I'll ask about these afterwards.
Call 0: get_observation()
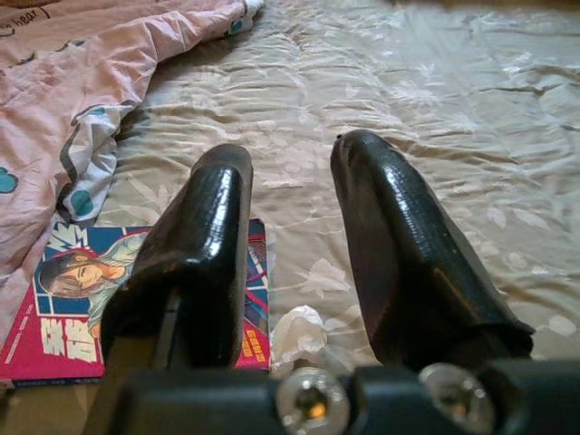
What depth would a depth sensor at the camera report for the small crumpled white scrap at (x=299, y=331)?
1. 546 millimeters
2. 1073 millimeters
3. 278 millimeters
3
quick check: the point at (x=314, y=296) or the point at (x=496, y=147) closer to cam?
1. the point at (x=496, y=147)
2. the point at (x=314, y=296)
2
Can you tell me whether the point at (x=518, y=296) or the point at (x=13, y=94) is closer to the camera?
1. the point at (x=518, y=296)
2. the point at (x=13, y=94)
1
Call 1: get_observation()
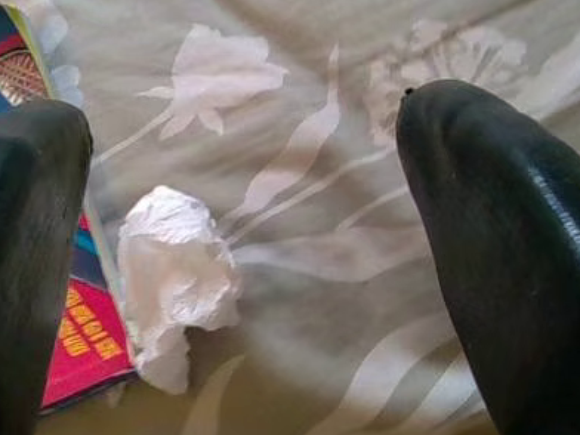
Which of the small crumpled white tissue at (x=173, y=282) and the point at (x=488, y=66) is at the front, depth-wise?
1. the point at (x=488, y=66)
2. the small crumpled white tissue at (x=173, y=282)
2
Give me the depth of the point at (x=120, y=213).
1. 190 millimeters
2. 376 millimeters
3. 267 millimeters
1
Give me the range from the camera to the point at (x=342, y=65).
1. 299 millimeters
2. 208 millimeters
2
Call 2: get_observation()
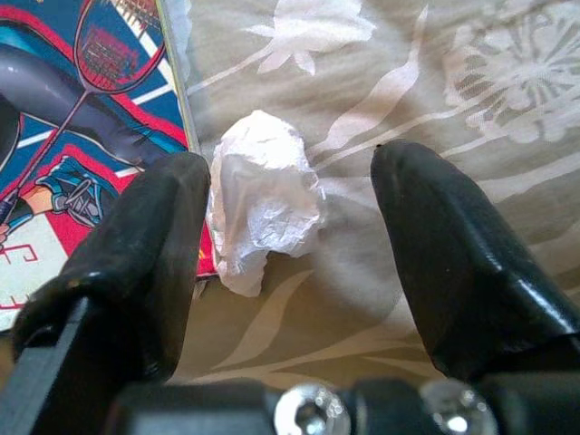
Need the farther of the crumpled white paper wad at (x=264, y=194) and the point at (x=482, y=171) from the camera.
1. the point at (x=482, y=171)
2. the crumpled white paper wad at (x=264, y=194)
1
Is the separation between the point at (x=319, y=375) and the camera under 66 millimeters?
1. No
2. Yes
1
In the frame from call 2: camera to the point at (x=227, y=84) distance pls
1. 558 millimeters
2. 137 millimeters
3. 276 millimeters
2
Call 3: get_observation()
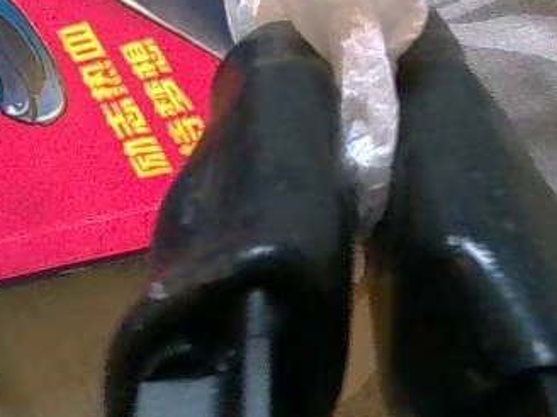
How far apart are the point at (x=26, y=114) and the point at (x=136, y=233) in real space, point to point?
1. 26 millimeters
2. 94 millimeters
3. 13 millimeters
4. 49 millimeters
1
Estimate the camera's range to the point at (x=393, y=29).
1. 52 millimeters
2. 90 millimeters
2
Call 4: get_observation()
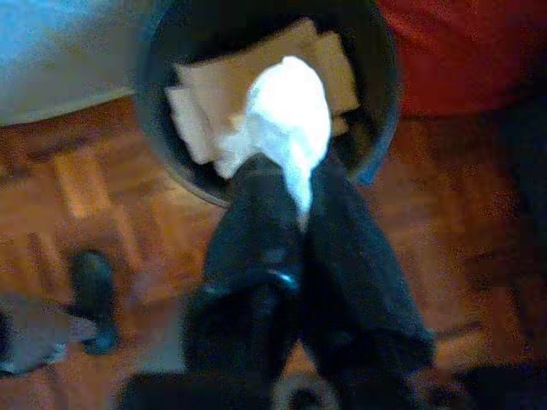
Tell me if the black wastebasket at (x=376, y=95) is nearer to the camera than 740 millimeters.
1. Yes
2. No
1
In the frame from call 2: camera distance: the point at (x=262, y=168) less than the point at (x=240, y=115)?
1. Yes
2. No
1
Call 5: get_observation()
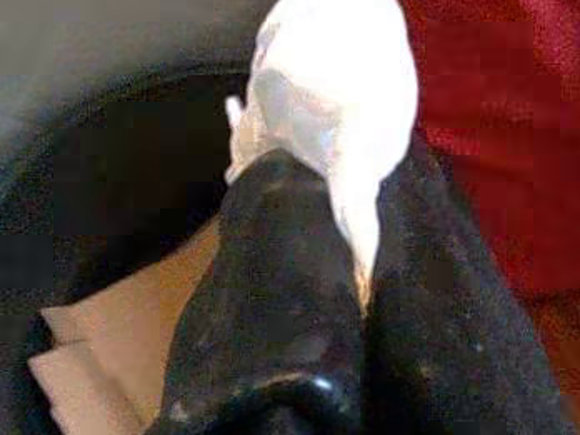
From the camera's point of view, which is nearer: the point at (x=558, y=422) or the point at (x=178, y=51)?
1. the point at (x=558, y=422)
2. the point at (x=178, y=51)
1
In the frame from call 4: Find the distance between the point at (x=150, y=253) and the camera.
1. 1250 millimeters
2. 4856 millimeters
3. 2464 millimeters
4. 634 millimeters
4
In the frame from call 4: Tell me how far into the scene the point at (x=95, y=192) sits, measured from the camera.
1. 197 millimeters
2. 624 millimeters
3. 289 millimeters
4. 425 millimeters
2
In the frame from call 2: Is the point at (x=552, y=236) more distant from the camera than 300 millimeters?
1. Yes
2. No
2
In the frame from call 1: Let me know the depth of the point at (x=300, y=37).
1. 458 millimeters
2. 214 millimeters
2
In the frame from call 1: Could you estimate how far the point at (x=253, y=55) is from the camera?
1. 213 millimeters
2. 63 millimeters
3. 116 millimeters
1
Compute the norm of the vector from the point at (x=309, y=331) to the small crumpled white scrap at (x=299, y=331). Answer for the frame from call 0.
12 millimeters
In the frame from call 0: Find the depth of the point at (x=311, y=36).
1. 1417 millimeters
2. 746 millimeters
2
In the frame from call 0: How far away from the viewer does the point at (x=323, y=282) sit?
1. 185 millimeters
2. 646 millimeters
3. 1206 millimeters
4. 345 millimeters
4
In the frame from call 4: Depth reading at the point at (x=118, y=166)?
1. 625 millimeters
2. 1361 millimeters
1
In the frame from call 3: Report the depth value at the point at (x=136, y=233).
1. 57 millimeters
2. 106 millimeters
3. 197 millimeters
2
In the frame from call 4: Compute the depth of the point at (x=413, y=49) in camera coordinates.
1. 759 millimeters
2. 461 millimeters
2
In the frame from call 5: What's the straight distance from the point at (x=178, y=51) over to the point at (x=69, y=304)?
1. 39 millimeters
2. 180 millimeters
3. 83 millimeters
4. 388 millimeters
2
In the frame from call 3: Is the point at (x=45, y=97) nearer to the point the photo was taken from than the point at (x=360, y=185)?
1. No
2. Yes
1
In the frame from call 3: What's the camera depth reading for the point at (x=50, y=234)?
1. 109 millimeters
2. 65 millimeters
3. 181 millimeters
1
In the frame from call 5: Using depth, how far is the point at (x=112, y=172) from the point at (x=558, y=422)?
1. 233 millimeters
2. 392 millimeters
2
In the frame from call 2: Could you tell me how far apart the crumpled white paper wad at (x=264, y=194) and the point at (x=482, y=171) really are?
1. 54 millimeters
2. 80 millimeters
2
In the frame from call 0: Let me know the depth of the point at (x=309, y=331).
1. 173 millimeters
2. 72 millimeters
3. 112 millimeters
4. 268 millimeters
4
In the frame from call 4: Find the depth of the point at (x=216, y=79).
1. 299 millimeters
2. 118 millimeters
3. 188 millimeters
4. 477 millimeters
4
